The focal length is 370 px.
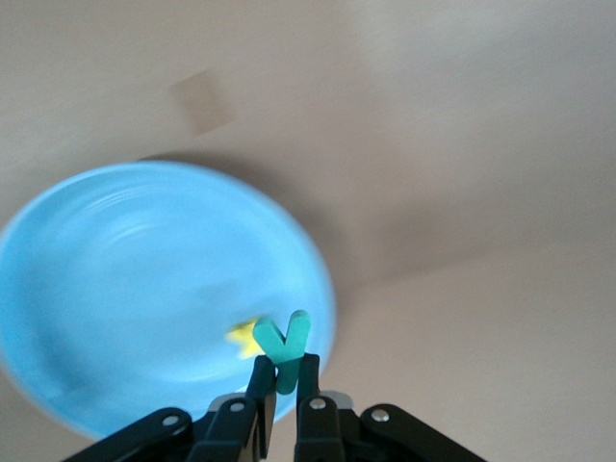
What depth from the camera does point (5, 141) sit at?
20.5cm

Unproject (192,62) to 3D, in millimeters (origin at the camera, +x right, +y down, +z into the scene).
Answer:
(-64, -93, 199)

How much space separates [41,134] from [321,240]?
0.170 meters

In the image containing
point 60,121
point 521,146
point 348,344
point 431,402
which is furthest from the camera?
point 431,402

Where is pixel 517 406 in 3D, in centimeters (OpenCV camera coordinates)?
(16.6, 13.8, 29.8)

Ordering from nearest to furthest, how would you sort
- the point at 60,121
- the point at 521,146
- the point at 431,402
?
1. the point at 60,121
2. the point at 521,146
3. the point at 431,402

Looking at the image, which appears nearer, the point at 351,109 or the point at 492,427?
the point at 351,109

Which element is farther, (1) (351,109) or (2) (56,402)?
(2) (56,402)

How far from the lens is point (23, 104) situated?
19.9 centimetres

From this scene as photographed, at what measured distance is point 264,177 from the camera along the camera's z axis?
0.223 m

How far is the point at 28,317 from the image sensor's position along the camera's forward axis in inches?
8.71

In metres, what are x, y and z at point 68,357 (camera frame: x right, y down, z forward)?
(-0.157, 0.079, 0.240)

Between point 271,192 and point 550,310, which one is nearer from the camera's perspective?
point 271,192

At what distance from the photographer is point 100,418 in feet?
0.820

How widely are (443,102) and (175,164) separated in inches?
6.29

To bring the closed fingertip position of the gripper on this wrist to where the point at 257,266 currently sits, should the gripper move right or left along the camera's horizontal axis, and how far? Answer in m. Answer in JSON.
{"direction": "left", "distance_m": 0.023}

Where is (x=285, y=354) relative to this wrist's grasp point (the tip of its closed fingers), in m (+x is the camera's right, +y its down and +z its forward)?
(0.000, -0.014, -0.013)

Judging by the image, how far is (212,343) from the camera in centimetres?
25.1

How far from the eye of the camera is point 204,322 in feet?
0.806

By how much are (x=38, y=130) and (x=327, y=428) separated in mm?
217

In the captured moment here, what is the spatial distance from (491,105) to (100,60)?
220 mm

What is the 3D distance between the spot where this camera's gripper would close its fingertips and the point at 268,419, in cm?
3.0

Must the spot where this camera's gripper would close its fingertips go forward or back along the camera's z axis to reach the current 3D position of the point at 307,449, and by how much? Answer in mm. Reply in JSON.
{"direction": "back", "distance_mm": 75}

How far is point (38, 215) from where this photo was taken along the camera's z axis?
0.199 m

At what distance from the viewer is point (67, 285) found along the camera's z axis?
0.225 meters

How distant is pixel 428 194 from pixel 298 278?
97 mm

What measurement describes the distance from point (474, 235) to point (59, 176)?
258 millimetres
